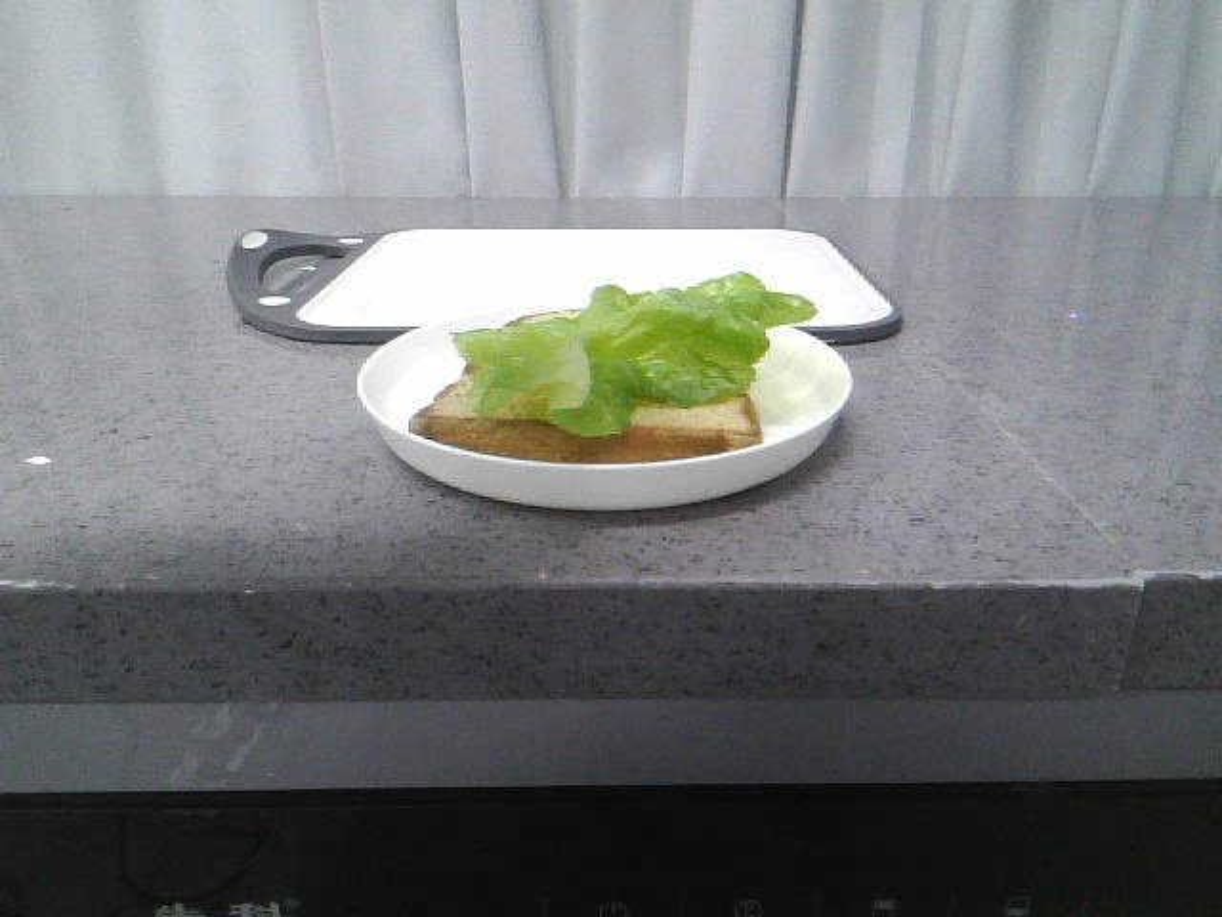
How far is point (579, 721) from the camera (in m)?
0.302
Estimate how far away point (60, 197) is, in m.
0.850
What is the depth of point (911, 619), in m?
0.263
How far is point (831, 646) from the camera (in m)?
0.266
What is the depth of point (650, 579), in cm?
26.1
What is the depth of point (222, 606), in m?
0.261
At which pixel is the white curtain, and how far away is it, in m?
(573, 98), 0.832 m
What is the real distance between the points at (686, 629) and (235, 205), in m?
0.749
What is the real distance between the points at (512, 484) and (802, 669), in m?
0.101
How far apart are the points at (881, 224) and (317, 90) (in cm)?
51.5
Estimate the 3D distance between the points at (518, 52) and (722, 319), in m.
0.563
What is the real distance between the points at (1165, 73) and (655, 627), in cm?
80.4
